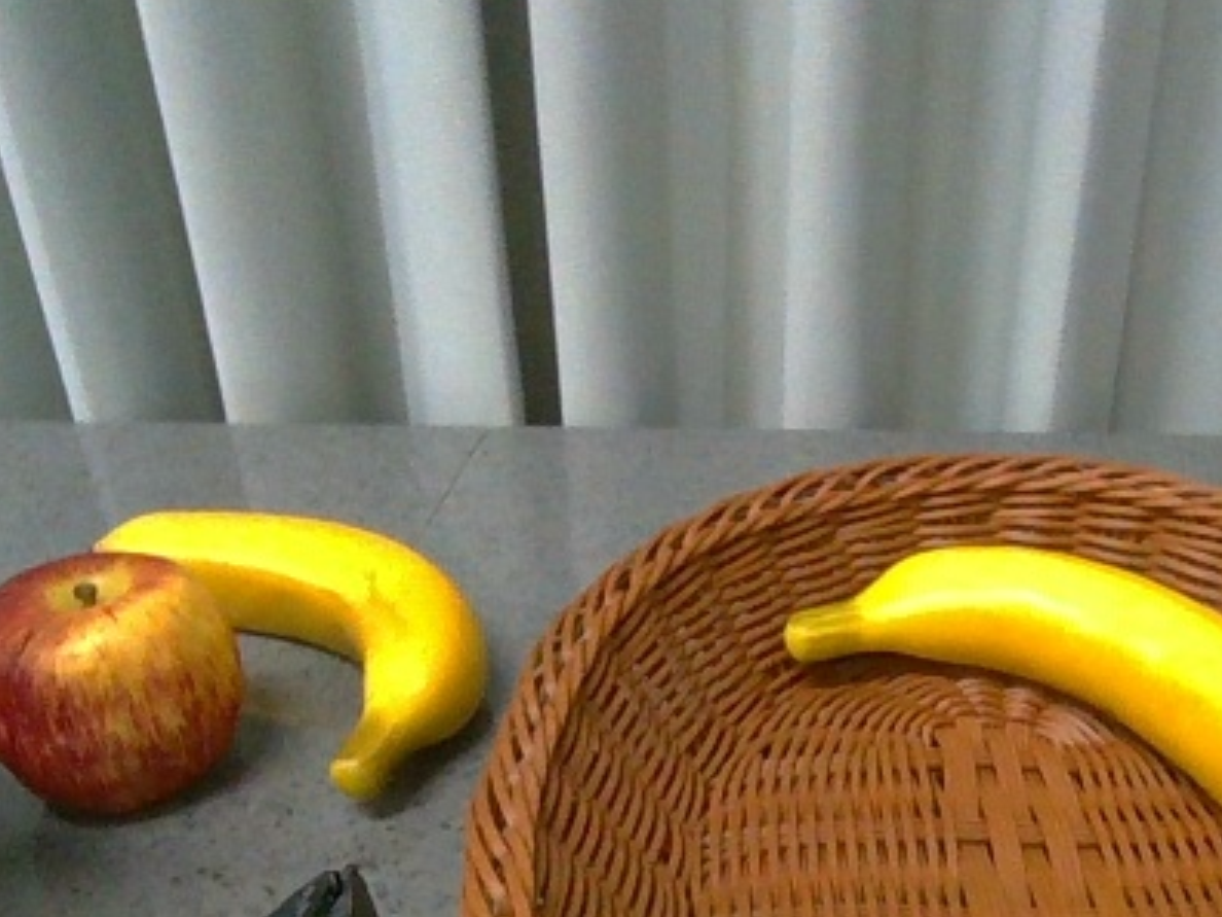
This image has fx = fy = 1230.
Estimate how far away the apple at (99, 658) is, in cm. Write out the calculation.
Actual size ≈ 7.5 cm
Endpoints: (75, 558), (137, 809)
Size in the image = √((137 − 75)² + (809 − 558)²) = 259 px
Distance = focal length × actual size / size in the image = 1230 × 7.5 / 259 = 35.6 cm
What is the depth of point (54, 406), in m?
0.655
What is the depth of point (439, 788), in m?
0.365
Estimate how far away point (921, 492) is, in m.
0.406
